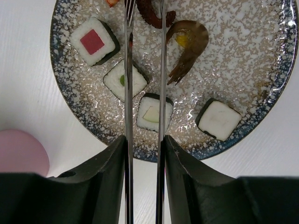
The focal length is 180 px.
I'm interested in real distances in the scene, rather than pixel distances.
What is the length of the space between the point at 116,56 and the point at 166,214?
25.5 centimetres

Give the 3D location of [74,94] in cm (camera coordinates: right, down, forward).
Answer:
(-9.8, -2.5, 24.0)

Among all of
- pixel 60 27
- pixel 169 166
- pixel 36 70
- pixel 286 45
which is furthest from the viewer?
pixel 36 70

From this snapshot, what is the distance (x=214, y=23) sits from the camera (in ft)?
0.663

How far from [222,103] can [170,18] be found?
0.111 m

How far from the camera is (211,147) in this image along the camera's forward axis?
9.38 inches

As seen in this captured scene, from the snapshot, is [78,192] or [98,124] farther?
[98,124]

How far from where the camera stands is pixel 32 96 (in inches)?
10.37

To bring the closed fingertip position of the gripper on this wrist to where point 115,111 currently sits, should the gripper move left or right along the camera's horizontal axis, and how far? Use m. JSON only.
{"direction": "left", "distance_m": 0.043}

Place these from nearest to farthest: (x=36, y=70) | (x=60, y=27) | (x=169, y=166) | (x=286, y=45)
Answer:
(x=169, y=166) → (x=286, y=45) → (x=60, y=27) → (x=36, y=70)

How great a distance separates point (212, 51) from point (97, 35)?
0.429 feet

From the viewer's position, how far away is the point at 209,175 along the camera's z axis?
7.2 centimetres

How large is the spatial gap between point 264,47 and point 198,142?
0.441 ft

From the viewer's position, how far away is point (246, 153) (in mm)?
250

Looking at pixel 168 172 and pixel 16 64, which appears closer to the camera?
pixel 168 172

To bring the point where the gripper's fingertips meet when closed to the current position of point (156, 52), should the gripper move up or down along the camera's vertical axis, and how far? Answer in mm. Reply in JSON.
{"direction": "up", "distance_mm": 93}

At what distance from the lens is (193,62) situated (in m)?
0.214

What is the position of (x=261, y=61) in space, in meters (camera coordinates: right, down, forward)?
(0.128, -0.059, 0.206)

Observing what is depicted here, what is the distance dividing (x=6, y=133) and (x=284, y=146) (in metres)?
0.398

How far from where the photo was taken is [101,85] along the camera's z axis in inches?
9.43

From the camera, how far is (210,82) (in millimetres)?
221

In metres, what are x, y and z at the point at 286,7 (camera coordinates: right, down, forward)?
(0.138, -0.107, 0.182)

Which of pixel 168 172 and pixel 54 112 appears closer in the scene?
pixel 168 172

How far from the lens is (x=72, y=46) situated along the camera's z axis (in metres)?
0.226

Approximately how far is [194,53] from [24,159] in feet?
0.874

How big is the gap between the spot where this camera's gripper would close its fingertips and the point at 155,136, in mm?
104

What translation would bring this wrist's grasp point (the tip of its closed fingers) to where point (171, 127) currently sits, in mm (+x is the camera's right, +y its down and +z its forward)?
(34, -2, 96)
